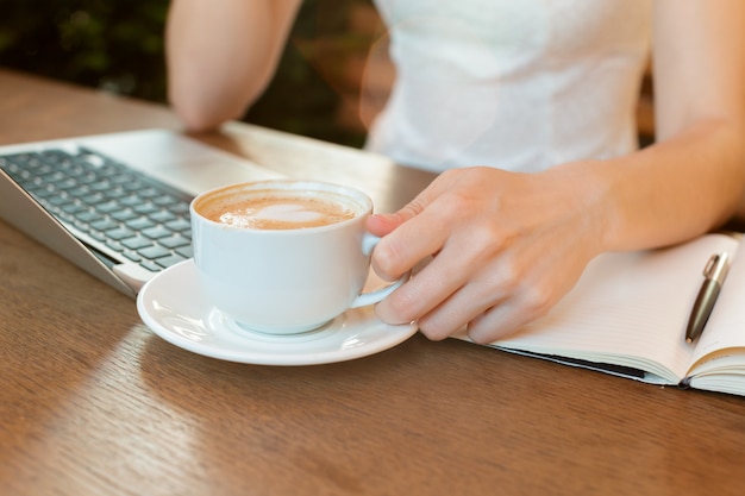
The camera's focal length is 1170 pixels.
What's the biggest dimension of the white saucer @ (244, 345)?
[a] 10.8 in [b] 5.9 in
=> b
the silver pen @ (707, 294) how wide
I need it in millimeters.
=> 11 mm
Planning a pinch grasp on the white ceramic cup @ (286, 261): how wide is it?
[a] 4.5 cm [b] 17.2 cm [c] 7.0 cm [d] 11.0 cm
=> d
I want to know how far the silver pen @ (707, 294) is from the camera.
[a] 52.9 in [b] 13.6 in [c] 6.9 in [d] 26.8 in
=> d
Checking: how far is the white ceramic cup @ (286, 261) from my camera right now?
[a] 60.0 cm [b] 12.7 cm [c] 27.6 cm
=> a
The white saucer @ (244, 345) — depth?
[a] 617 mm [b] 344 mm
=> a
